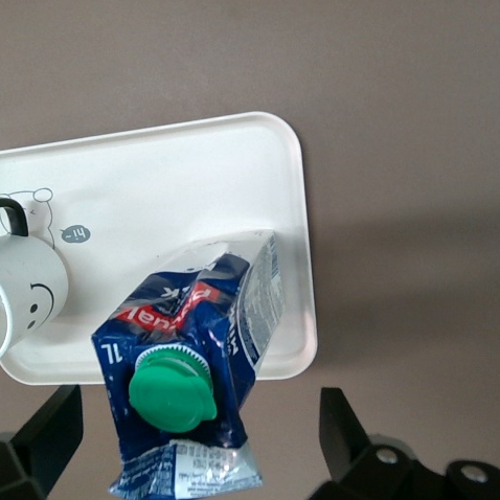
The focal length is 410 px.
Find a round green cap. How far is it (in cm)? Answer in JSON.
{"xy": [172, 384], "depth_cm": 14.7}
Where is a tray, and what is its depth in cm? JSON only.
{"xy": [116, 201], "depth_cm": 34.4}
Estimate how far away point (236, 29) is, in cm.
30.1
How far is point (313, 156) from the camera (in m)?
0.31
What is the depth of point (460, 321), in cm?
32.2
